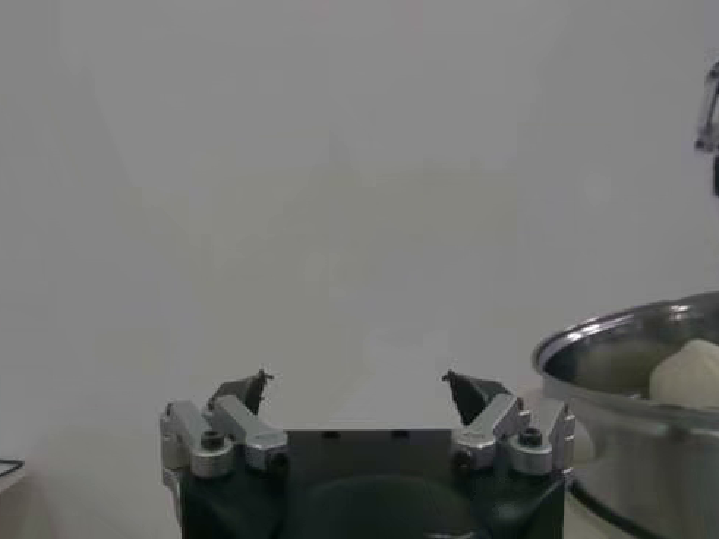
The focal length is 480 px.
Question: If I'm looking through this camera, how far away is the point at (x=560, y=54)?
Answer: 63.0 centimetres.

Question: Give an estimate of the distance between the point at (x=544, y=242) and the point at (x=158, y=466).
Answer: 59.3 centimetres.

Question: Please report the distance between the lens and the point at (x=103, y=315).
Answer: 61.7 centimetres.

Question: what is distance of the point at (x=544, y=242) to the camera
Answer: 64.0 centimetres.

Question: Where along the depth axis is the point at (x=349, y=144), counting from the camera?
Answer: 62.3 centimetres.

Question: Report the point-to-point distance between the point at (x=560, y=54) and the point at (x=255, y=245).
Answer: 46.2 centimetres.

